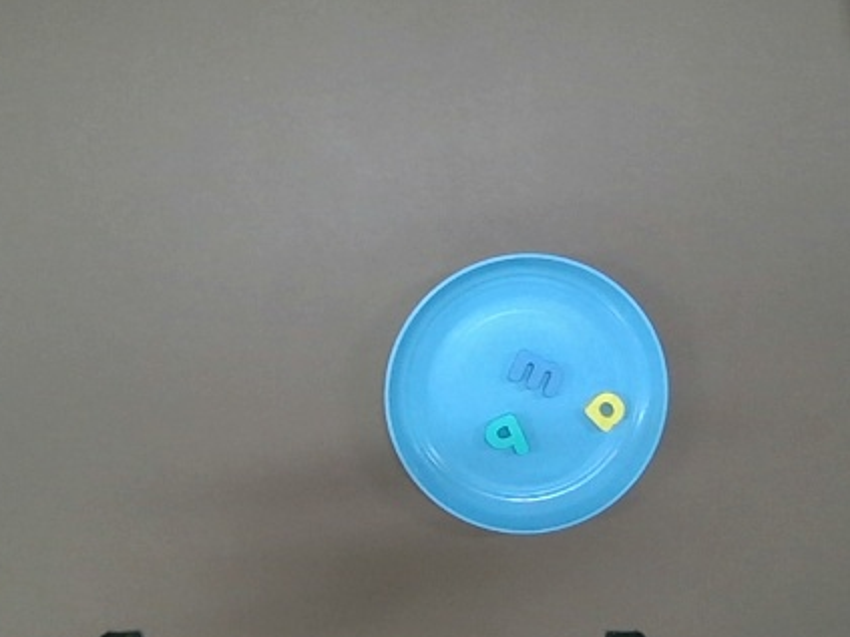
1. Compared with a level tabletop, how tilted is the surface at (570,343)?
2°.
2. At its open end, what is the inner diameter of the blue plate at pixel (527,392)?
18cm.
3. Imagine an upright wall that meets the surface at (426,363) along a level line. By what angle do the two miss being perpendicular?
22°.
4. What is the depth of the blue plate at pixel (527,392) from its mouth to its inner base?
2cm.
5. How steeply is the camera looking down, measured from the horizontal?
87°.
